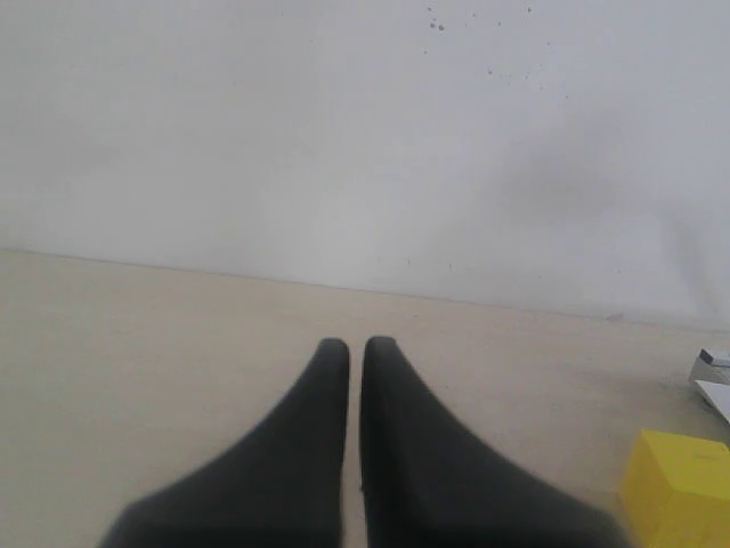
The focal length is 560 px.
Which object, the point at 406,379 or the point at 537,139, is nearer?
the point at 406,379

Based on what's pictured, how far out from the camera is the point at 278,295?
0.681 m

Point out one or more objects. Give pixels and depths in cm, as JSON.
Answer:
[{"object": "cube", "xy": [679, 485], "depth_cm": 36.0}, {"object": "trimmer", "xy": [713, 372], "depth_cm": 56.9}]

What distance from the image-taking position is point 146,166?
66.7cm

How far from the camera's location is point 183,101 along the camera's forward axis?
2.106 feet

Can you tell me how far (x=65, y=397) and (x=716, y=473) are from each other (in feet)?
1.574

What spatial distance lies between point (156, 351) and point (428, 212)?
0.350 metres

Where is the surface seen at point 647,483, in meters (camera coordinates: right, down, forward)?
(0.197, 0.162, 0.392)

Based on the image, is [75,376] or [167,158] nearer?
[75,376]

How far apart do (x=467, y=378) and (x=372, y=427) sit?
0.484 m

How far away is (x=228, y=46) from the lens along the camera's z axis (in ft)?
2.043

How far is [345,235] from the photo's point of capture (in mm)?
703

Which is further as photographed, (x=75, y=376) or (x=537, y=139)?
(x=537, y=139)

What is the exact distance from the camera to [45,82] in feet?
2.079

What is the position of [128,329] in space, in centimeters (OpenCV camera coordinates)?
(-23.4, 8.0, 56.3)

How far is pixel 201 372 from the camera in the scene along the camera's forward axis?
507 mm

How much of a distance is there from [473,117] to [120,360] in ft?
1.494

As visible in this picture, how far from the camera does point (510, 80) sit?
64.3 centimetres
